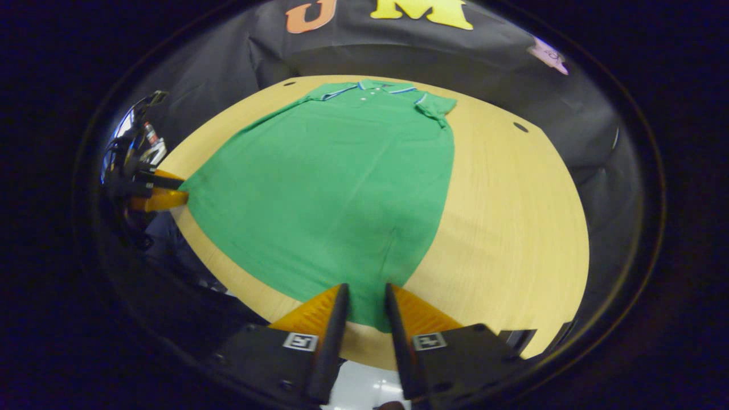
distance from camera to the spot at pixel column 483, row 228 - 17.3 centimetres
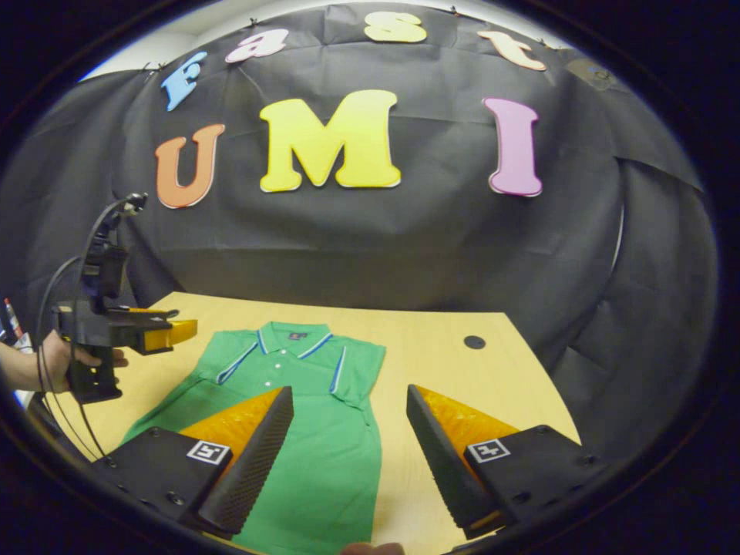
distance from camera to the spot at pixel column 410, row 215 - 54.6 centimetres
